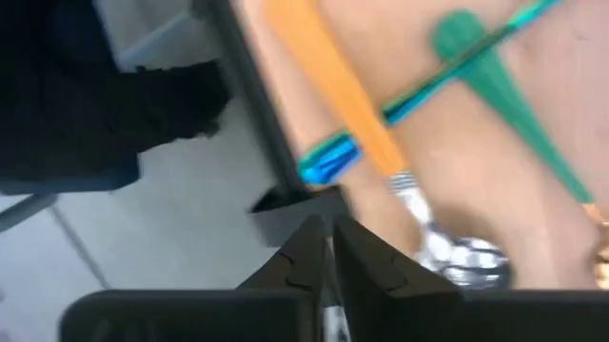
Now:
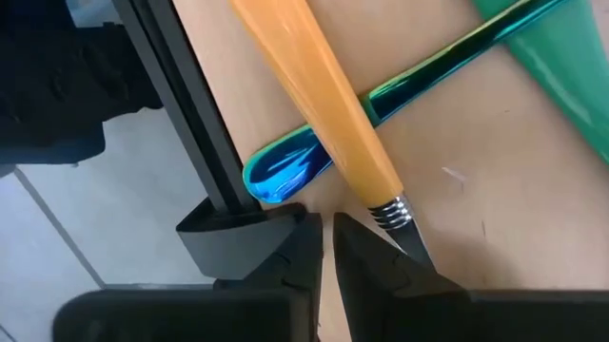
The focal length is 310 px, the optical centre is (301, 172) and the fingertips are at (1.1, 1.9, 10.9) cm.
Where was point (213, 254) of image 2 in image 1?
[277, 227]
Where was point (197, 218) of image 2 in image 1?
[265, 201]
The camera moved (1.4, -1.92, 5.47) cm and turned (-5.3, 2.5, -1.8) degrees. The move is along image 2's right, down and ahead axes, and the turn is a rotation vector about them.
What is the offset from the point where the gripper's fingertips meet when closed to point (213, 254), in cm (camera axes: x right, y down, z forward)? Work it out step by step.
Same point in image 1: (277, 227)
Lens distortion: small
With the camera's turn undone = (277, 227) rotated by (5.3, -2.5, 1.8) degrees = (262, 197)
Disparity in y = 197 − 254 = -57 px
Pixels from centre = 197 − 172 = 25 px
Depth = (focal length × move down − pixels from centre × move ahead) / disparity = (310 × (-1.92) − 25 × 5.47) / (-57) = (-595.2 − 136.75) / (-57) = -731.95 / (-57) = 12.8 cm
Right of the camera = (x − centre x) × depth / focal length = (213 − 301) × 12.8 / 310 = -3.6 cm
Down from the camera = (y − centre y) × depth / focal length = (254 − 172) × 12.8 / 310 = 3.4 cm
From the fingertips = (right, down, depth) − fingertips = (-3.6, 3.4, 12.8) − (1.1, 1.9, 10.9) = (-4.7, 1.5, 1.9) cm
Between the fingers? no
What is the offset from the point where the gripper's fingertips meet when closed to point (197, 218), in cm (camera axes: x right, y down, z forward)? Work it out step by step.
Same point in image 1: (265, 201)
Lens distortion: small
With the camera's turn undone = (265, 201) rotated by (5.3, -2.5, 1.8) degrees = (251, 171)
Disparity in x = 251 − 197 = 54 px
Pixels from centre = 251 − 301 = -50 px
Depth = (focal length × move right − pixels from centre × move ahead) / disparity = (310 × 1.4 − (-50) × 5.47) / 54 = (434 − (-273.5)) / 54 = 707.5 / 54 = 13.1 cm
Right of the camera = (x − centre x) × depth / focal length = (197 − 301) × 13.1 / 310 = -4.4 cm
Down from the camera = (y − centre y) × depth / focal length = (218 − 172) × 13.1 / 310 = 1.9 cm
From the fingertips = (right, down, depth) − fingertips = (-4.4, 1.9, 13.1) − (1.1, 1.9, 10.9) = (-5.5, 0.0, 2.2) cm
Between the fingers? no
